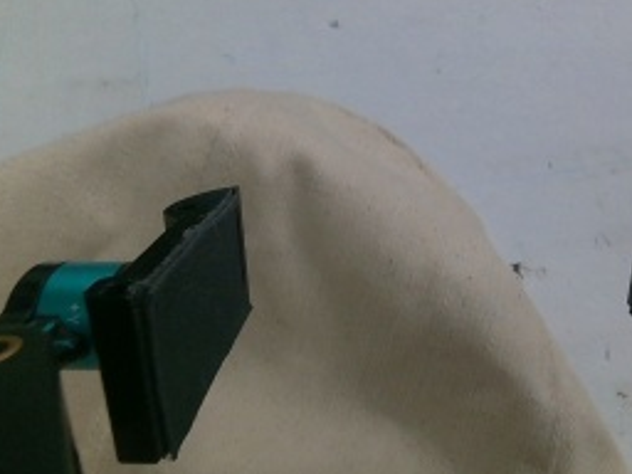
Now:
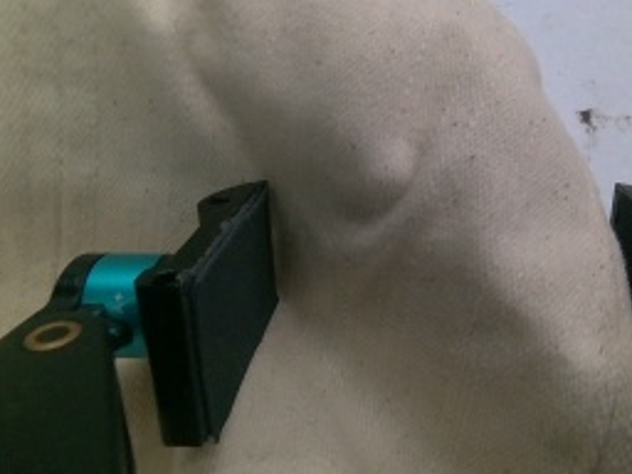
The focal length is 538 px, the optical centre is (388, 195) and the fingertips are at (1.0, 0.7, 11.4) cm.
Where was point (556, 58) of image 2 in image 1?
[496, 226]
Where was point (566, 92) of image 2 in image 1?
[503, 251]
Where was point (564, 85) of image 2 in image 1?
[501, 245]
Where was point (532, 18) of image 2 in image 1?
[478, 197]
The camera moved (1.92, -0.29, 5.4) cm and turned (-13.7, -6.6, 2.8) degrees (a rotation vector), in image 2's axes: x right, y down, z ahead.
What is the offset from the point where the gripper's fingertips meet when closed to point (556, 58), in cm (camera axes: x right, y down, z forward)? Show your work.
Same point in image 1: (496, 226)
Lens distortion: small
With the camera's turn undone = (496, 226) rotated by (13.7, 6.6, -2.8) degrees = (563, 88)
Shift in y = 88 − 58 = 30 px
Pixels from centre = 88 − 195 = -107 px
Depth = (focal length × move down − pixels from centre × move ahead) / shift = (538 × (-0.29) − (-107) × 5.4) / 30 = (-156.02 − (-577.8)) / 30 = 421.78 / 30 = 14.1 cm
Right of the camera = (x − centre x) × depth / focal length = (556 − 388) × 14.1 / 538 = 4.4 cm
Down from the camera = (y − centre y) × depth / focal length = (58 − 195) × 14.1 / 538 = -3.6 cm
Offset = (right, down, depth) − fingertips = (4.4, -3.6, 14.1) − (1.0, 0.7, 11.4) = (3.4, -4.3, 2.7) cm
Between the fingers? no
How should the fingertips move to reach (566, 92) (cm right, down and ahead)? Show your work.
Same point in image 1: (503, 251)
Lens distortion: small
With the camera's turn undone = (503, 251) rotated by (13.7, 6.6, -2.8) degrees = (570, 114)
Shift in y = 114 − 92 = 22 px
Pixels from centre = 114 − 195 = -81 px
Depth = (focal length × move down − pixels from centre × move ahead) / shift = (538 × (-0.29) − (-81) × 5.4) / 22 = (-156.02 − (-437.4)) / 22 = 281.38 / 22 = 12.8 cm
Right of the camera = (x − centre x) × depth / focal length = (566 − 388) × 12.8 / 538 = 4.2 cm
Down from the camera = (y − centre y) × depth / focal length = (92 − 195) × 12.8 / 538 = -2.5 cm
Offset = (right, down, depth) − fingertips = (4.2, -2.5, 12.8) − (1.0, 0.7, 11.4) = (3.2, -3.2, 1.4) cm
Between the fingers? no
